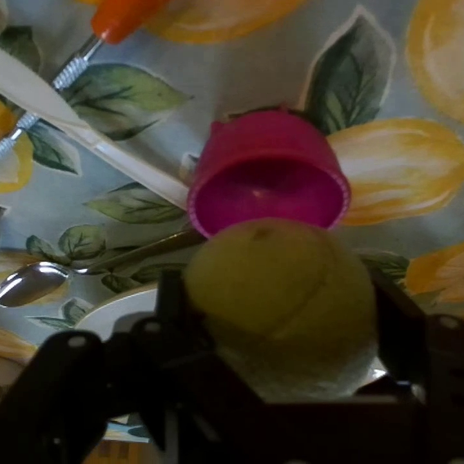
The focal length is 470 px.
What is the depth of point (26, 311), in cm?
33.4
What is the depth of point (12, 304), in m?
0.285
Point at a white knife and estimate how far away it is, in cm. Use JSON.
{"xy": [28, 91], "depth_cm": 16.5}
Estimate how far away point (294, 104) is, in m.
0.176
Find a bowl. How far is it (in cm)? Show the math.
Location: (267, 138)
Endpoints: (193, 177), (339, 165)
Apparent span = √((339 − 193)² + (177 − 165)²) = 146 px
True span ≈ 5.1 cm
Distance from the camera = focal length × true span / apparent span = 470 × 5.1 / 146 = 16.4 cm
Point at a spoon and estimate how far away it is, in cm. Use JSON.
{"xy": [31, 284], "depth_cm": 27.5}
